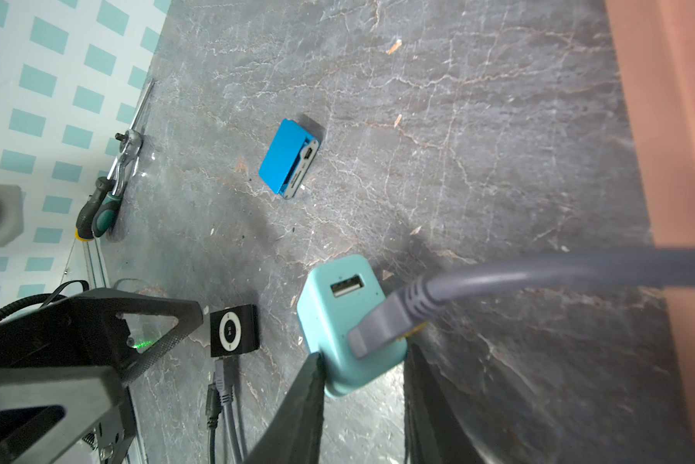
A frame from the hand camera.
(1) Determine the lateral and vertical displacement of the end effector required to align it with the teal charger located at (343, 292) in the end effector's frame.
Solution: It's 7 mm left and 22 mm up in the gripper's frame.
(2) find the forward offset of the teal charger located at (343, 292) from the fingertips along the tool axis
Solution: Looks like 16 mm.
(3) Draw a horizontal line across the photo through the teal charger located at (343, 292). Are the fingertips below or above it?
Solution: In the photo, the fingertips are below the teal charger located at (343, 292).
